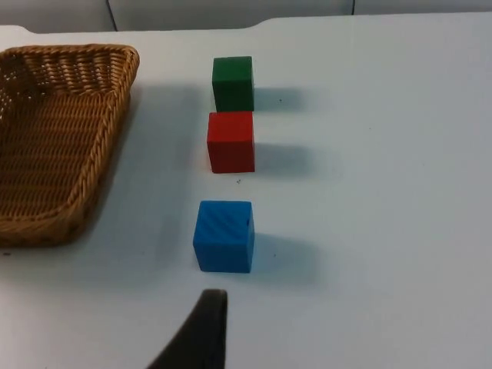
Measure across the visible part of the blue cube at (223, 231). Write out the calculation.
Actual size ≈ 6.7 cm
Edge pixels: (222, 271), (224, 201)
Apparent size = √((224 − 222)² + (271 − 201)²) = 70 px
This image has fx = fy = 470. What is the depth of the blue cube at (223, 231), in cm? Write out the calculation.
Distance = focal length × actual size / apparent size = 470 × 6.7 / 70 = 45.0 cm
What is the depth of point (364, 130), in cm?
56.8
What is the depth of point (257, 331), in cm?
40.7
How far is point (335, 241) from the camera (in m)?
0.46
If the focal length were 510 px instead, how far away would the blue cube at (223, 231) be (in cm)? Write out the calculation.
Distance = focal length × actual size / apparent size = 510 × 6.7 / 70 = 48.8 cm
